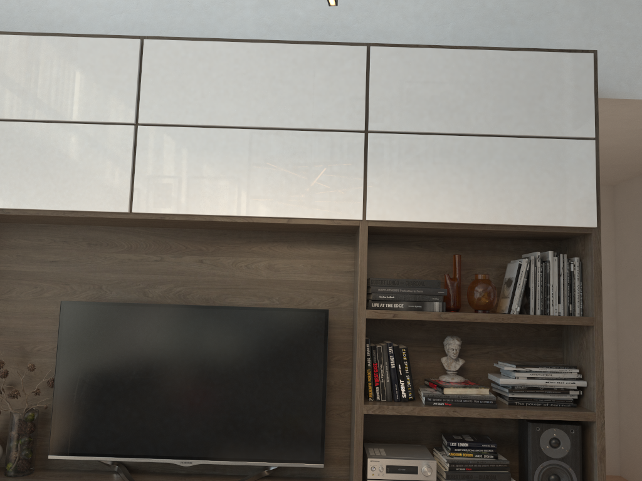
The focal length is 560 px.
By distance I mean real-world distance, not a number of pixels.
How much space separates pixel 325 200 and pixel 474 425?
1275 mm

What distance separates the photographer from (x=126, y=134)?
241cm

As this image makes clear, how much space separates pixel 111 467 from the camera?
2554mm

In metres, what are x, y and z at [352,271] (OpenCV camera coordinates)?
(0.15, 0.15, 2.68)

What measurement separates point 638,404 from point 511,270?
261cm

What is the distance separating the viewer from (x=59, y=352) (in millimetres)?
2503

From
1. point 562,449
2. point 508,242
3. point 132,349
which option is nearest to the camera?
point 562,449

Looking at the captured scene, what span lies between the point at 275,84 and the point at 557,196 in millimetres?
1310

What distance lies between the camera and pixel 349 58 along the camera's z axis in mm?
2445

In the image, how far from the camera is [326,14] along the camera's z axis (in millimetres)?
2829

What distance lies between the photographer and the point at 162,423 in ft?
8.11

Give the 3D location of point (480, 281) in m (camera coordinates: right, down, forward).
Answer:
(0.70, 0.18, 2.46)

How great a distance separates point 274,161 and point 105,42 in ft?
3.03

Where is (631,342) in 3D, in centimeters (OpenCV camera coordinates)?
(247, 81, 443)

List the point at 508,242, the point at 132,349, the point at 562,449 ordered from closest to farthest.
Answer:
1. the point at 562,449
2. the point at 132,349
3. the point at 508,242

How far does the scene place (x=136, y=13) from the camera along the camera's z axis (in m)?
2.83

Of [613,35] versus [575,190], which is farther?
[613,35]

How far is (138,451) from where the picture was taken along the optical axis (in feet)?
8.07

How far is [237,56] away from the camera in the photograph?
245cm

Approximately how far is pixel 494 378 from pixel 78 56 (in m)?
2.32

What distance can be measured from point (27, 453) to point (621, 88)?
3.31 m

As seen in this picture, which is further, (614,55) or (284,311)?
(614,55)

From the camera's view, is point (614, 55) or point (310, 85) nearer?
point (310, 85)
